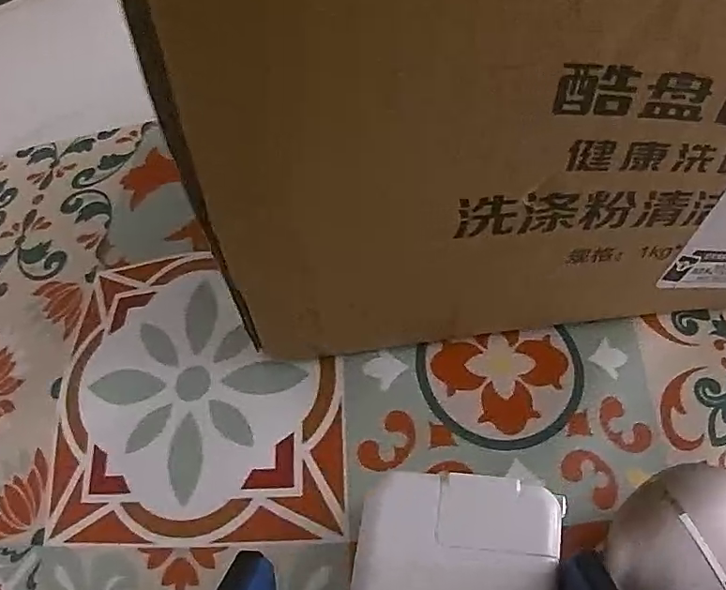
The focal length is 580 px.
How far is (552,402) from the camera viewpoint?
0.514 feet

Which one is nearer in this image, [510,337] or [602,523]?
[602,523]

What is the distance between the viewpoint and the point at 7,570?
0.440 ft

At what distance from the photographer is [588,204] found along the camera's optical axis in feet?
0.400

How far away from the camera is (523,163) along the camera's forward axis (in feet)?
0.365

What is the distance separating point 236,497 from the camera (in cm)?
14.5

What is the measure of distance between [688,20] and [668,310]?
0.361ft

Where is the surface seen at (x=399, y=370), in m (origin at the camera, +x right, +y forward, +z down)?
(0.010, 0.166, 0.022)

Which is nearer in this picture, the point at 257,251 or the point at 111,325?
the point at 257,251

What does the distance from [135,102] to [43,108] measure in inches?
2.64

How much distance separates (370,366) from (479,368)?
0.105 feet

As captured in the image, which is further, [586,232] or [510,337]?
[510,337]

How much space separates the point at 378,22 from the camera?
0.083m

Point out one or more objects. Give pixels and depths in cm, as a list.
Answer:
- white charger (455, 586): 9.4 cm

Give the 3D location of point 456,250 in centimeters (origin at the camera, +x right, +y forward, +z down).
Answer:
(2.1, 13.2, -1.0)

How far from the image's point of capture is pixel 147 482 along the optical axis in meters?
0.149

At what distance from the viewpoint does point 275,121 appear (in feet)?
0.319

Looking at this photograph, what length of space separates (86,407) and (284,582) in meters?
0.084
